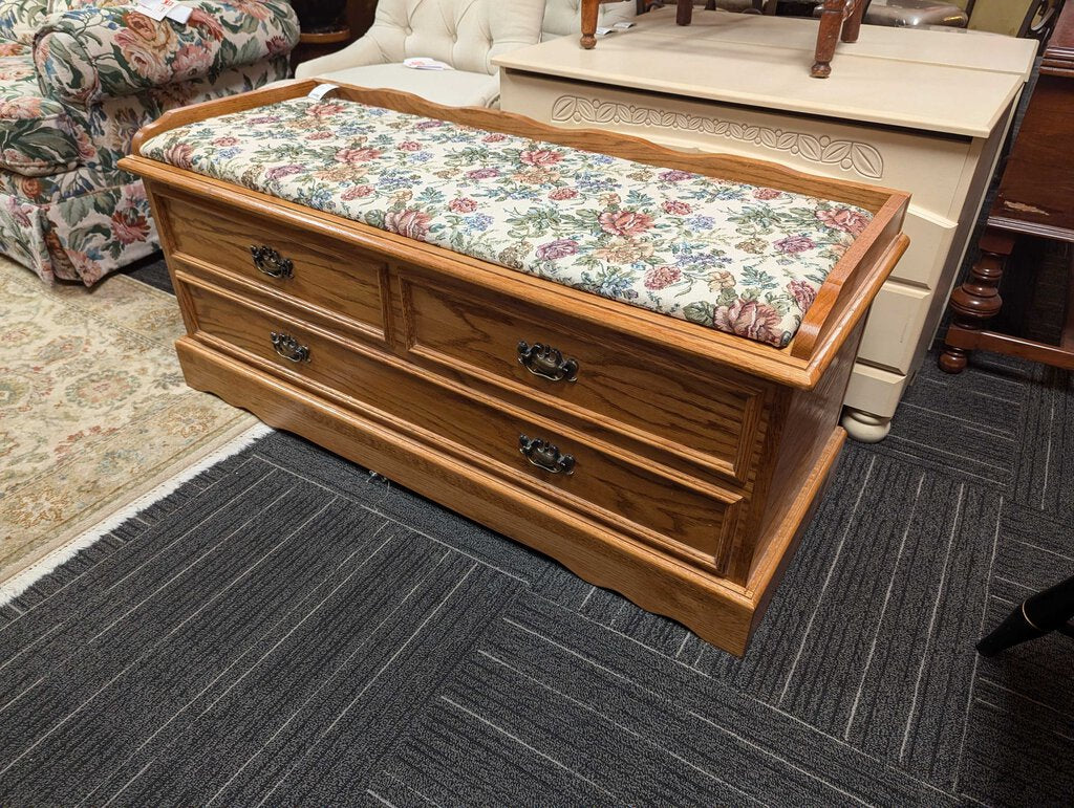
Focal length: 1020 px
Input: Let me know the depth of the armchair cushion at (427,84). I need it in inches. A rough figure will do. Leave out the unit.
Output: 88
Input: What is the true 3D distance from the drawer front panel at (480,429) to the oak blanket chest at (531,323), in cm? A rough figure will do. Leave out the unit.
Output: 22
